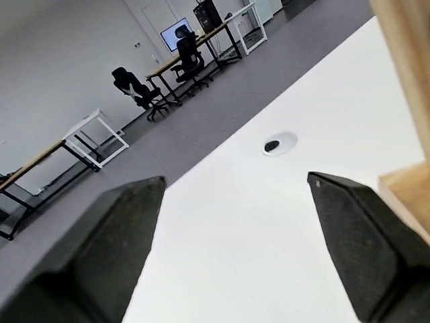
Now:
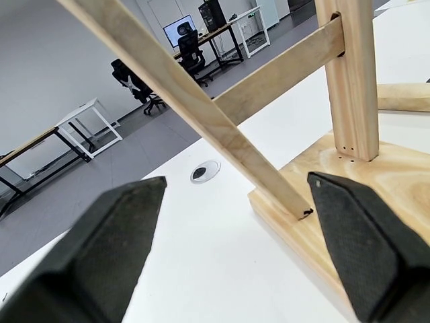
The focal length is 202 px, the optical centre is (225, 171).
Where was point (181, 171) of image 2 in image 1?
[246, 150]
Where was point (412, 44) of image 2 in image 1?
out of view
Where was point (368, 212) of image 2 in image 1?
on the gripper
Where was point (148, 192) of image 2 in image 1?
on the gripper
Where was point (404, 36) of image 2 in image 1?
out of view
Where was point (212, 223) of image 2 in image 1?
hidden
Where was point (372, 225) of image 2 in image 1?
on the gripper
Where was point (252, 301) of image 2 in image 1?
out of view
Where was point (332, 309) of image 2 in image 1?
out of view
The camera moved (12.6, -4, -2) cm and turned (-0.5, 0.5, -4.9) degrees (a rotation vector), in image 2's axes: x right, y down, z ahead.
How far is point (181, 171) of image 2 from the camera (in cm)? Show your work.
Match in image 1: (246, 150)
Lens distortion: small
Without the rotation = (246, 150) rotated by (0.5, -0.5, 4.9) degrees = (246, 150)
Shift in x = 246 - 181 = 65 px
Pixels from centre = 246 - 225 = 21 px
Depth = (focal length * move right - pixels from centre * move ahead) / shift = (202 * 12.6 - 21 * (-2)) / 65 = (2545.2 - (-42)) / 65 = 2587.2 / 65 = 39.8 cm
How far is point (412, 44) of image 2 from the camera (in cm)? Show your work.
Match in image 1: out of view, so can't triangulate
Estimated depth ~ 41.6 cm
